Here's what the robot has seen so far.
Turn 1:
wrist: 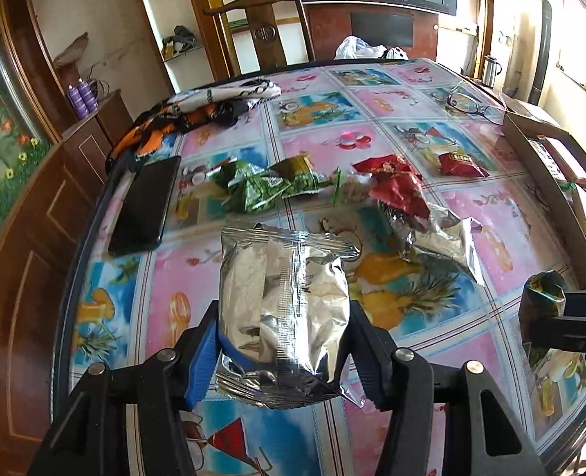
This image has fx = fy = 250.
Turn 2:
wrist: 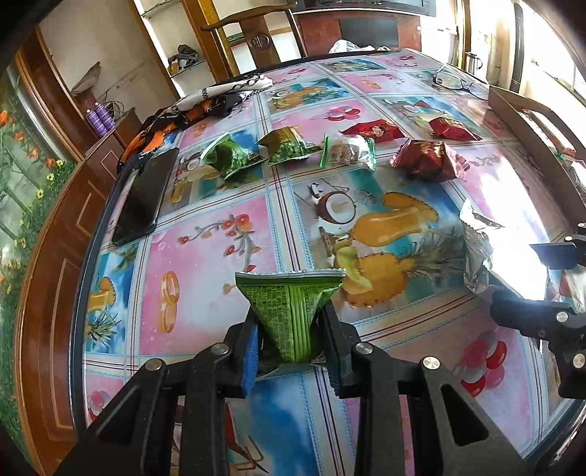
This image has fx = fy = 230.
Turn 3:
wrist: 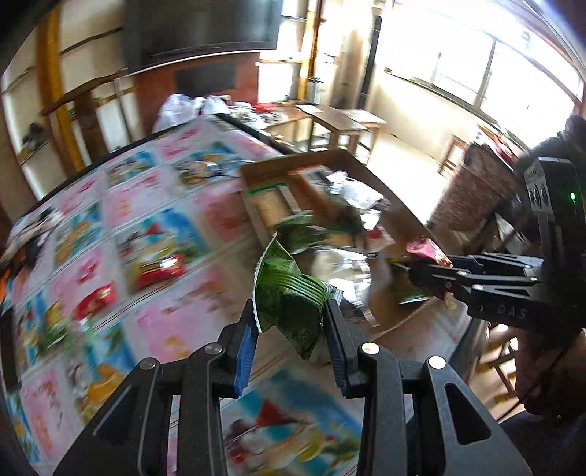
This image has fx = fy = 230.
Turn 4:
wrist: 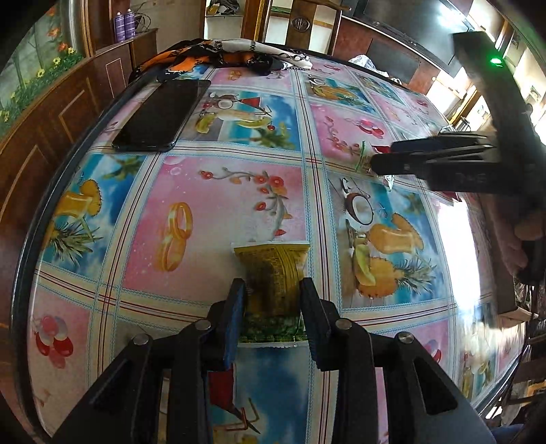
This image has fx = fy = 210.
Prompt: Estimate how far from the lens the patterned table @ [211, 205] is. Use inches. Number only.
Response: 6.1

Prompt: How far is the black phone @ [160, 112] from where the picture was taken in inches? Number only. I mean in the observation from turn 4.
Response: 7.5

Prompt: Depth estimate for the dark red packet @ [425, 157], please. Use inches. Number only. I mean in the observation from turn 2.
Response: 5.8

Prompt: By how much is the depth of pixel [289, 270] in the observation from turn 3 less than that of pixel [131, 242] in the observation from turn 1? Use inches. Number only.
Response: 4.8

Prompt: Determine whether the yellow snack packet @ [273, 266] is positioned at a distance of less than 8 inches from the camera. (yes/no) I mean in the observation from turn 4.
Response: Yes

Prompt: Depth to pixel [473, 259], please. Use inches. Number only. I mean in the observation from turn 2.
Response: 3.7

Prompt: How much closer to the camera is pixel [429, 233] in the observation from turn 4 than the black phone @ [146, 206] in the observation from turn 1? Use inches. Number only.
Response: 3.4

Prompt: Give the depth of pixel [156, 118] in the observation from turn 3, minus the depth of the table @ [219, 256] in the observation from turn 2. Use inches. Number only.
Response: 40.7

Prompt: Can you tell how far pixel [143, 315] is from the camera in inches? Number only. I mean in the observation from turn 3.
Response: 8.4

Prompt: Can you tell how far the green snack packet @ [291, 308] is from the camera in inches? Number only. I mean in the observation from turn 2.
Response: 3.9

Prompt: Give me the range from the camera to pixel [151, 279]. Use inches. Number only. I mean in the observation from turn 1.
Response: 8.4

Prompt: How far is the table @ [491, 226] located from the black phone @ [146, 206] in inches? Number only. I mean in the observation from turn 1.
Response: 15.4

